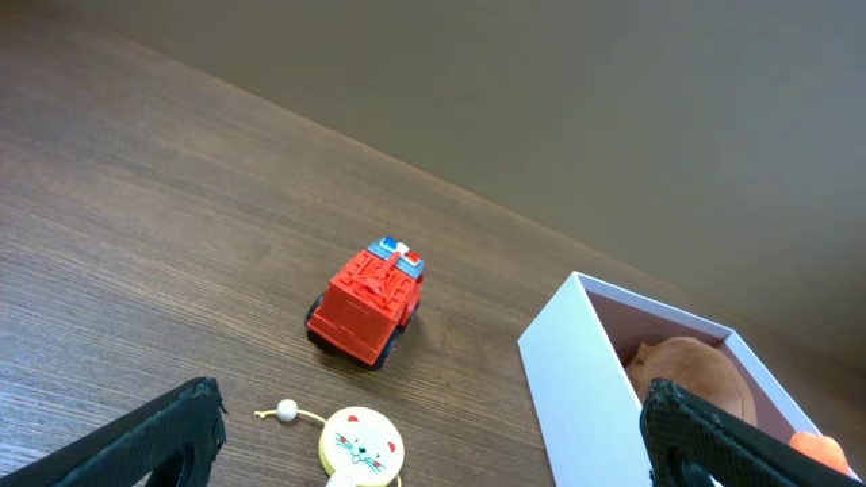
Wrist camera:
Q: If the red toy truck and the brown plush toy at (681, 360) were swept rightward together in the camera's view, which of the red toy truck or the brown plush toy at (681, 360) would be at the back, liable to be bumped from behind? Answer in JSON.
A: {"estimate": "the red toy truck"}
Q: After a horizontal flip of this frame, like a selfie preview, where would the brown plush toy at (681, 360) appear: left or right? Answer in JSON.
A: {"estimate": "left"}
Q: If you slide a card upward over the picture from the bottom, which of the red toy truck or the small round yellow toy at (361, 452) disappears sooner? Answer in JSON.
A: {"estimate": "the small round yellow toy"}
